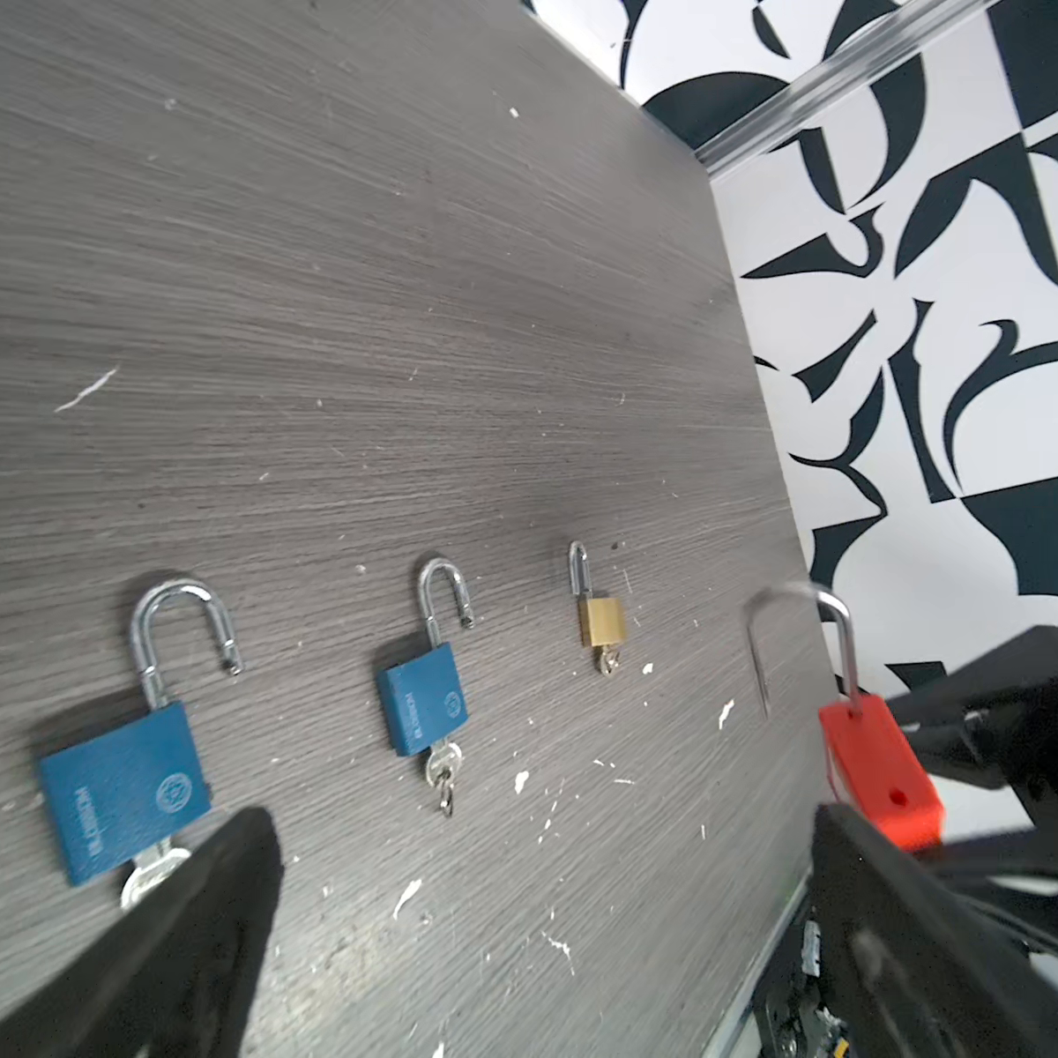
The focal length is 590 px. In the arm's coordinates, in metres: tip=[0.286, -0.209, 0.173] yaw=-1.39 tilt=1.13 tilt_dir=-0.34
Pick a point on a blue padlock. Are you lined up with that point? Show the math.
Blue padlock: at (123, 796)
Where the gripper would land, going straight down: (175, 827)
Offset right in the image ≈ -0.021 m
Offset up in the image ≈ 0.008 m
Image right, in the arm's axes = (cos(yaw), sin(yaw)) = (cos(-1.39), sin(-1.39)) = (0.180, -0.984)
Image up, in the arm's axes = (-sin(yaw), cos(yaw)) = (0.984, 0.180)
Move = offset right × image right + offset up × image up = -0.021 × (0.180, -0.984) + 0.008 × (0.984, 0.180) = (0.004, 0.022) m
New position = tip + move = (0.286, -0.209) + (0.004, 0.022) = (0.290, -0.187) m
Length of the move = √(0.004² + 0.022²) = 0.022 m
Lined up (within 0.02 m)? 0.022 ≥ 0.02, so no
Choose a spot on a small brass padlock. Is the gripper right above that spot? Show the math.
Small brass padlock: at (602, 620)
Where the gripper would land, going straight down: (175, 827)
Offset right in the image ≈ 0.216 m
Offset up in the image ≈ 0.102 m
Image right, in the arm's axes = (cos(yaw), sin(yaw)) = (cos(-1.39), sin(-1.39)) = (0.180, -0.984)
Image up, in the arm's axes = (-sin(yaw), cos(yaw)) = (0.984, 0.180)
Move = offset right × image right + offset up × image up = 0.216 × (0.180, -0.984) + 0.102 × (0.984, 0.180) = (0.139, -0.194) m
New position = tip + move = (0.286, -0.209) + (0.139, -0.194) = (0.425, -0.403) m
Length of the move = √(0.139² + (-0.194)²) = 0.239 m
Lined up (within 0.02 m)? 0.239 ≥ 0.02, so no
